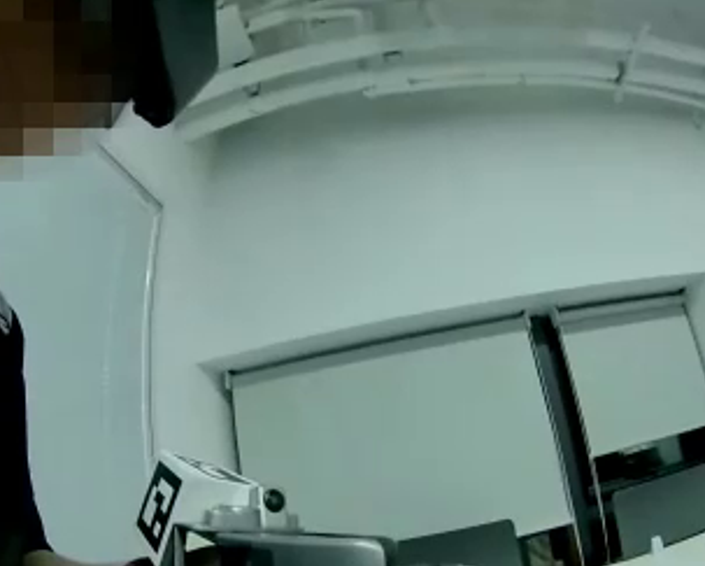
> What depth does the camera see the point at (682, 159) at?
Roughly 1382 millimetres.
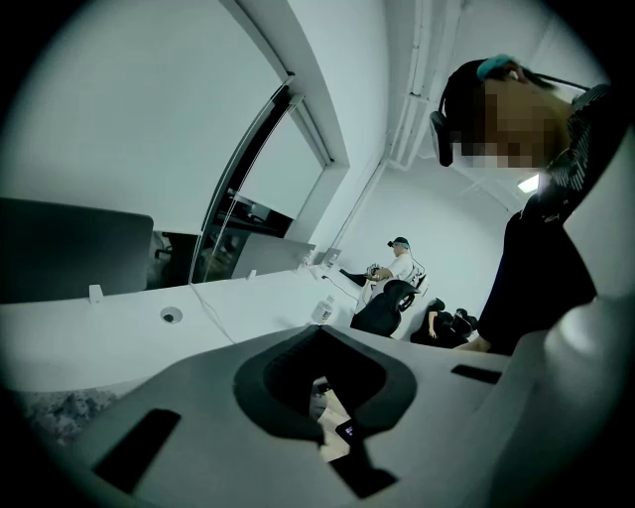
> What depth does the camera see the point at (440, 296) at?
Roughly 2063 millimetres.
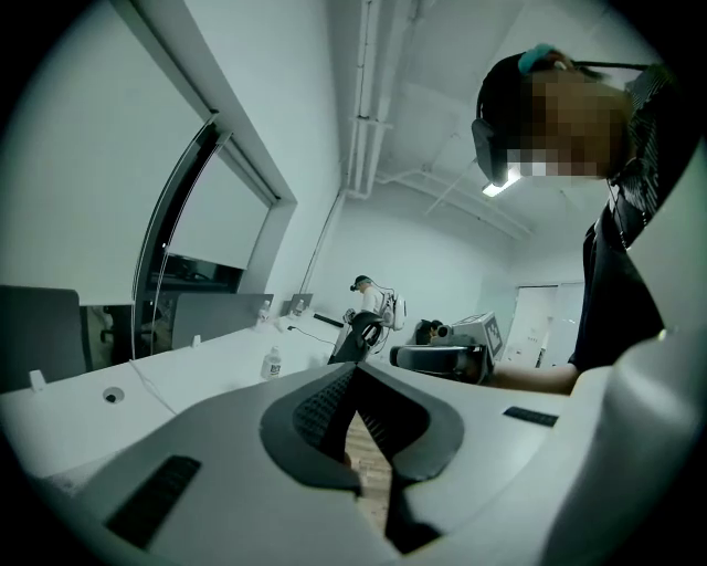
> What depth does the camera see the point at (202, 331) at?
Roughly 601 millimetres.
